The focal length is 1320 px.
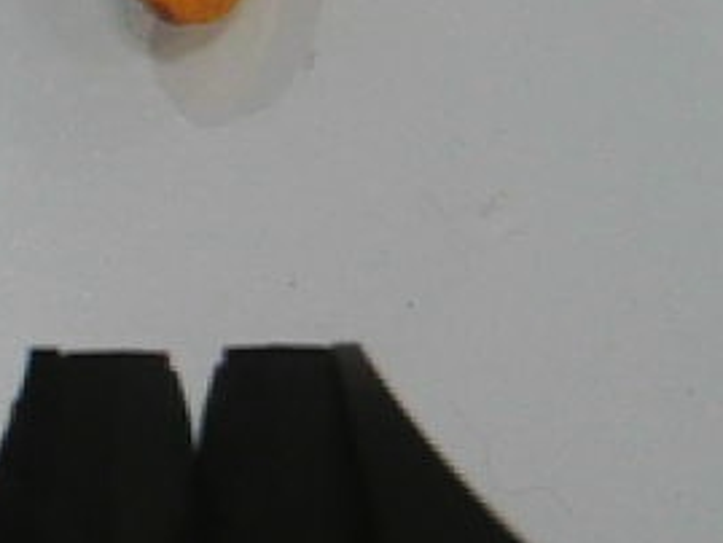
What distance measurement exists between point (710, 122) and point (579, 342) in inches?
3.06

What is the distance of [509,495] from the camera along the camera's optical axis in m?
0.27

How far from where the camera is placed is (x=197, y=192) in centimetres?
30.9

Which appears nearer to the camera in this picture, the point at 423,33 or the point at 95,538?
the point at 95,538

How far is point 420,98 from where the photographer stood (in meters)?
0.33

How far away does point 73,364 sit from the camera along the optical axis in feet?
0.35

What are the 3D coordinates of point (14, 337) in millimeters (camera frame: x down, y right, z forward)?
(15, -73, 280)

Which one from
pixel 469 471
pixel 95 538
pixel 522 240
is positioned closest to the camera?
pixel 95 538

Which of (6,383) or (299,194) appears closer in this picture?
(6,383)

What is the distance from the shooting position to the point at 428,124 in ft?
1.07

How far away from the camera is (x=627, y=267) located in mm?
302

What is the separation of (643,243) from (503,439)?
0.06m

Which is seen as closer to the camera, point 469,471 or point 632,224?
point 469,471

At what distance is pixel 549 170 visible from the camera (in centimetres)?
31.9

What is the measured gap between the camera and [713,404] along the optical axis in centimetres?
28.2

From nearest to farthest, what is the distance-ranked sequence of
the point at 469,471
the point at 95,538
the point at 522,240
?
1. the point at 95,538
2. the point at 469,471
3. the point at 522,240

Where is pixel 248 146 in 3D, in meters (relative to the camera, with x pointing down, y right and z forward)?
(-0.030, -0.027, 0.319)

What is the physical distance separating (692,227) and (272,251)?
9.3 cm

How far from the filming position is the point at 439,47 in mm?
346

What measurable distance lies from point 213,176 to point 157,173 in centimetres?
1.4

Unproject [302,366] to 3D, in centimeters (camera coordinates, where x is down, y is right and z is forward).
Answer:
(0.8, -0.5, 10.8)

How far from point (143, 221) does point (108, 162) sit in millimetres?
22
